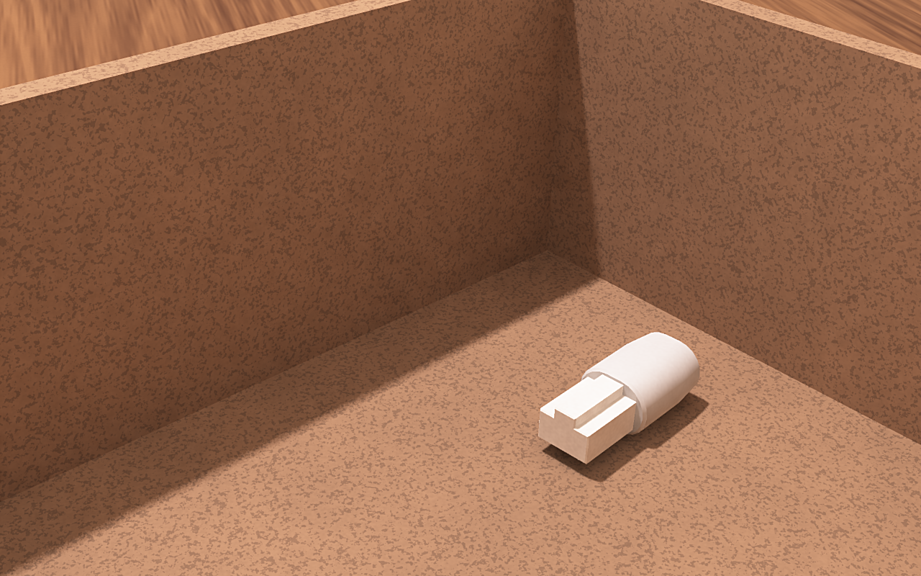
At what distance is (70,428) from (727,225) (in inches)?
5.38

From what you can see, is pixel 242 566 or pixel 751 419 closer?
pixel 242 566

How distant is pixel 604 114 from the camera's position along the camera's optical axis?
26.7cm

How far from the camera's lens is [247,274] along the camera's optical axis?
0.761 ft

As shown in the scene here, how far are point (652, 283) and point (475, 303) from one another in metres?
0.041

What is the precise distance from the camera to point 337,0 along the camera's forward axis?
469 mm

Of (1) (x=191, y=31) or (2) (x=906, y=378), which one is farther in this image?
(1) (x=191, y=31)

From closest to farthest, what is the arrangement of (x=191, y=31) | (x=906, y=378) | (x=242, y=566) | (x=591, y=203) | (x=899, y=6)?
(x=242, y=566) < (x=906, y=378) < (x=591, y=203) < (x=191, y=31) < (x=899, y=6)

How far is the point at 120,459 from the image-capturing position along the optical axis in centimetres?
22.4

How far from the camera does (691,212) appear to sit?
258mm

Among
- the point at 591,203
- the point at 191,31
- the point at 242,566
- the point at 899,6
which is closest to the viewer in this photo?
the point at 242,566

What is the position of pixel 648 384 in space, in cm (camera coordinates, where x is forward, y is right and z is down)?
(23.0, 3.6, 1.8)

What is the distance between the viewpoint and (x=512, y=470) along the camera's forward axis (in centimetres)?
22.5

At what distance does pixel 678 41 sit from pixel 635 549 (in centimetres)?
10.4

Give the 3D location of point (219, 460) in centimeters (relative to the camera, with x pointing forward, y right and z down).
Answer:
(22.5, -4.5, 3.2)

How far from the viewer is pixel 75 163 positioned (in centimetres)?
19.6

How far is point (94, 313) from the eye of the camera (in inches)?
8.31

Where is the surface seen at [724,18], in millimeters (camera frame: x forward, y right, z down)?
(235, 52, -53)

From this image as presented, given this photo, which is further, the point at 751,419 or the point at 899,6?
the point at 899,6

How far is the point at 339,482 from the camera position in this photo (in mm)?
221

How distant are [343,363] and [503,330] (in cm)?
3.7

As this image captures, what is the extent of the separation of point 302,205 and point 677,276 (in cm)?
8.7

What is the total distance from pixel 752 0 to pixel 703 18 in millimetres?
263
